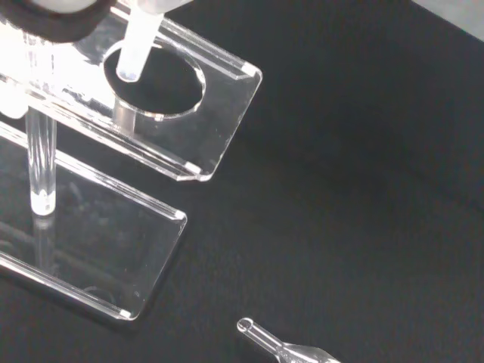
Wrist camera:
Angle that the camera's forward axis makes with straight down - 37°
